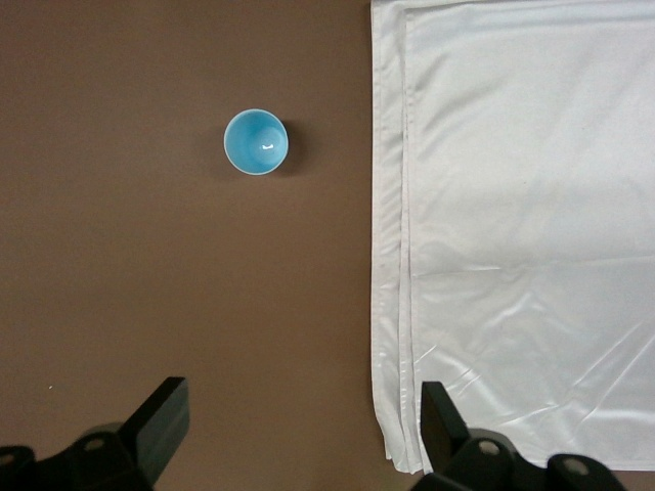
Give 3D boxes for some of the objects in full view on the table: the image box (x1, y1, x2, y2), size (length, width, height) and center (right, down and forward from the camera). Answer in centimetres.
1. blue cup: [224, 108, 289, 175]; [7.6, 7.1, 6.4]; [-9.0, -13.4, 52.1] cm

